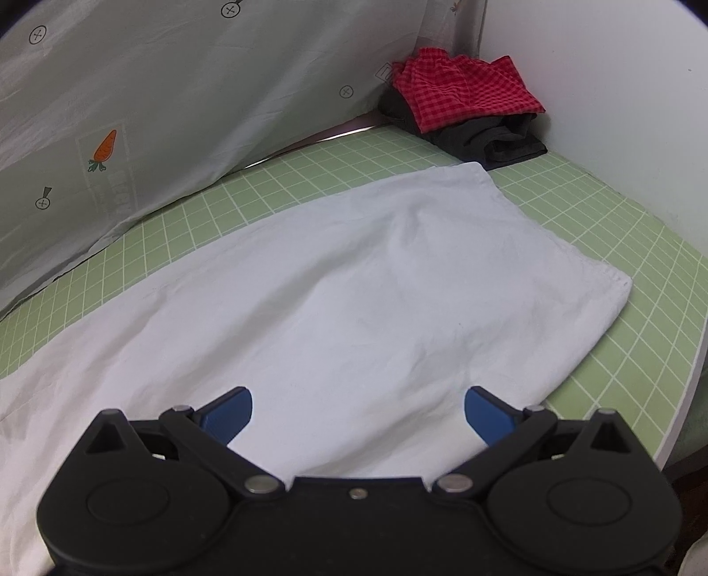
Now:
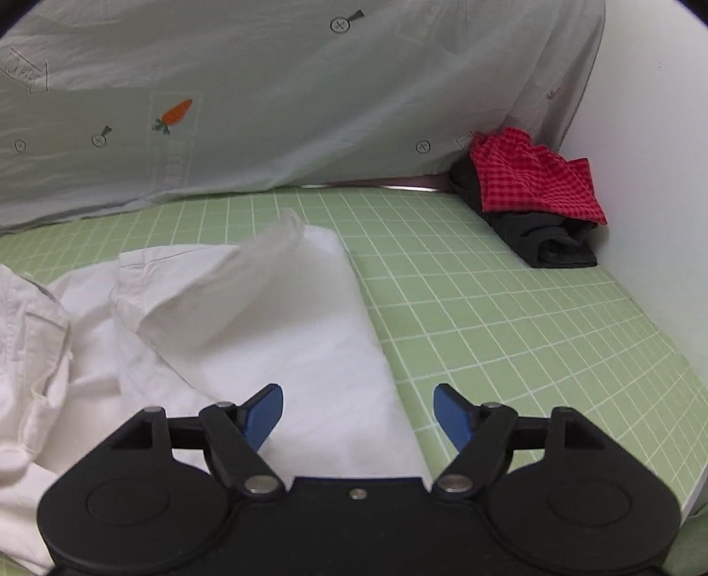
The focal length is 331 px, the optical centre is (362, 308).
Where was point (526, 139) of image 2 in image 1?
[443, 55]
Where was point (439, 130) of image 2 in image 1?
[356, 71]
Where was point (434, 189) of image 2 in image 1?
[369, 127]
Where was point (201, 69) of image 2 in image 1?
[114, 99]
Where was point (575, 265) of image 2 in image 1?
[525, 157]
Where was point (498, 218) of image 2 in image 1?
[438, 134]
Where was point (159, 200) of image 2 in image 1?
[118, 231]
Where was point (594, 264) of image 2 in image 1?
[544, 151]
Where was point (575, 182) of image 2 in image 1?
[502, 81]
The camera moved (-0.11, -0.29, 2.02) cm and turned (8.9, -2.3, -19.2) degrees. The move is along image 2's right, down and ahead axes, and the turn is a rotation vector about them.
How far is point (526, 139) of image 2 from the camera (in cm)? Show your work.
Match in image 1: (443, 55)
Lens distortion: too large to triangulate
Estimated depth ≈ 48.4 cm
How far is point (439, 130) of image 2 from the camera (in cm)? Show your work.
Match in image 1: (356, 71)
Lens distortion: too large to triangulate
Estimated depth ≈ 50.7 cm
